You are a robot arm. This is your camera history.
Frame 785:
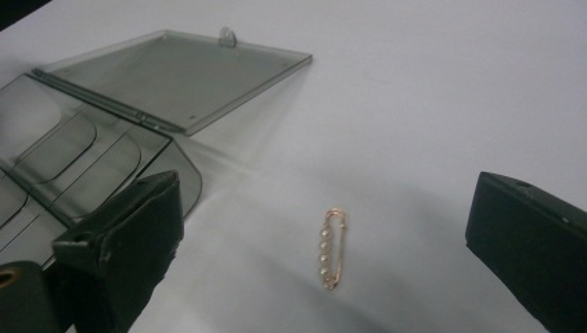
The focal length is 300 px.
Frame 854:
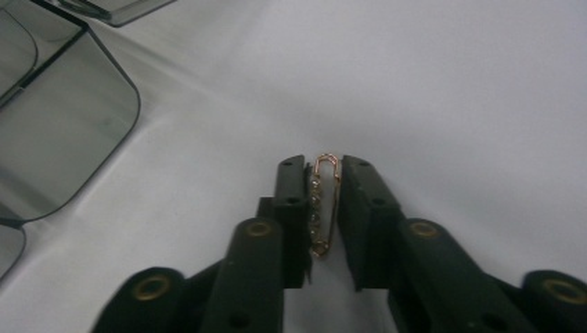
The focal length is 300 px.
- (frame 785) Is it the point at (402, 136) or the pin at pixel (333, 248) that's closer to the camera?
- the pin at pixel (333, 248)
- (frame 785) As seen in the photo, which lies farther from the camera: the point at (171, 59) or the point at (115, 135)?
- the point at (171, 59)
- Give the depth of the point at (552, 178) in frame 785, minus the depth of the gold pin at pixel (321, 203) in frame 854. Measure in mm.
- 46 mm
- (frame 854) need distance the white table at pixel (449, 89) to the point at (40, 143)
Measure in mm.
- about 174 mm
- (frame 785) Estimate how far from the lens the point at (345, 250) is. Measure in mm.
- about 141 mm
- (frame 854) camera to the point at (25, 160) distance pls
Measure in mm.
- about 120 mm
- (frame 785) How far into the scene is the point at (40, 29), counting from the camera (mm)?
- about 398 mm
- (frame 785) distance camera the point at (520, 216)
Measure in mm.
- about 69 mm
